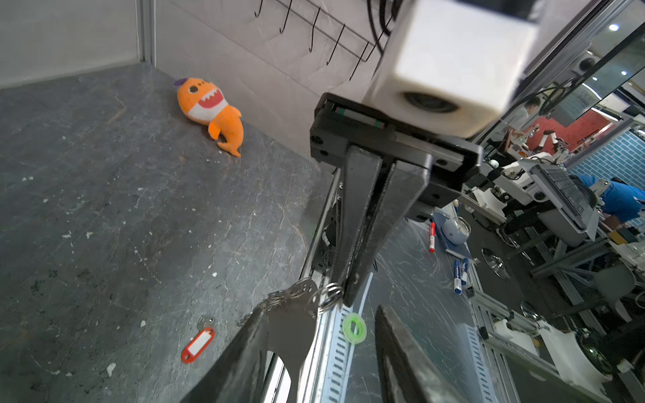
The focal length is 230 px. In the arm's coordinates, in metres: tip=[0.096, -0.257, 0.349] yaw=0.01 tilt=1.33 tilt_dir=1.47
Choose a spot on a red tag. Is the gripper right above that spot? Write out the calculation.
Red tag: at (193, 350)
Going straight down, the gripper lands at: (303, 337)
Gap right in the image ≈ -0.055 m
Gap up in the image ≈ 0.067 m, after correcting for the viewing angle (in raw pixels, the point is below the landing spot)
Image right, in the arm's axes = (cos(yaw), sin(yaw)) = (cos(0.01), sin(0.01)) = (1.000, 0.010)
Image up, in the arm's axes = (-sin(yaw), cos(yaw)) = (-0.010, 1.000)
Move = gap right · image right + gap up · image up = -0.055 · (1.000, 0.010) + 0.067 · (-0.010, 1.000) = (-0.056, 0.066) m
New position = tip + move = (0.096, -0.257) + (-0.056, 0.066) = (0.040, -0.191) m
Length of the move = √((-0.056)² + 0.066²) = 0.087 m
Lined up (within 0.02 m)? 0.087 ≥ 0.02, so no
